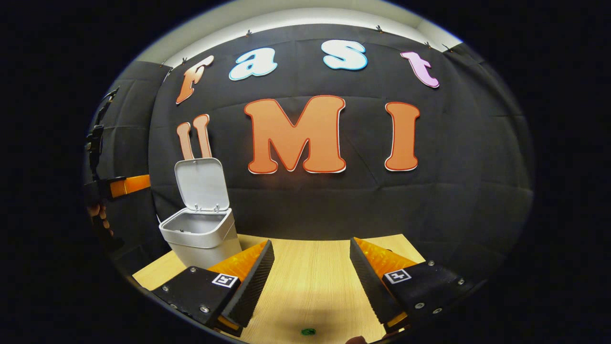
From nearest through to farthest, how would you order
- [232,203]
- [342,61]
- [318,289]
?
[318,289]
[342,61]
[232,203]

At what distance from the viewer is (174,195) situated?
62.5cm

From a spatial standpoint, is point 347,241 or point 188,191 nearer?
point 188,191

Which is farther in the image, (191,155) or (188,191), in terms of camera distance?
(191,155)

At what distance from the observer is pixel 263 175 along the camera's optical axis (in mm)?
570

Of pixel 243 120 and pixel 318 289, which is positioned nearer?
pixel 318 289

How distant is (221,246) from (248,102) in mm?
574

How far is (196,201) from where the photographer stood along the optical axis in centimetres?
39.6

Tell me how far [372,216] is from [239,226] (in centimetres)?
59.3

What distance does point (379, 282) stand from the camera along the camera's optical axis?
2.51 inches

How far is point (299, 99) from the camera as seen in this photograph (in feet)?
1.628

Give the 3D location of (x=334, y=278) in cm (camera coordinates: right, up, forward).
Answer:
(8.2, -33.4, 34.7)

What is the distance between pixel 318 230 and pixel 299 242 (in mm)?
97

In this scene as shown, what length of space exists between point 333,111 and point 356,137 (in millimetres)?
130

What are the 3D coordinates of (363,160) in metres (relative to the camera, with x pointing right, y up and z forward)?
(0.203, 0.062, 0.513)

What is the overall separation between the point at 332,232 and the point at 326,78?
688mm

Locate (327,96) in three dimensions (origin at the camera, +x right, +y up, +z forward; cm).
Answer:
(7.5, 32.3, 47.8)

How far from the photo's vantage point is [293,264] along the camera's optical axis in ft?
1.388

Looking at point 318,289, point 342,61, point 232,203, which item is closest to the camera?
point 318,289

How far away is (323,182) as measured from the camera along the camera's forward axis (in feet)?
1.791

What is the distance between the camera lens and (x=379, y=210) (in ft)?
1.772

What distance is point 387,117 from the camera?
472 mm

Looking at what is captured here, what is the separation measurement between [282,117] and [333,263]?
1.950 feet
